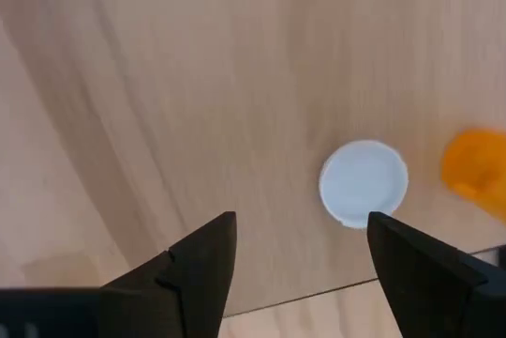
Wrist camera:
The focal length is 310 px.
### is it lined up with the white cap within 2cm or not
No

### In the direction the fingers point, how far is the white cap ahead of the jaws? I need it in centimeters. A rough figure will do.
5cm

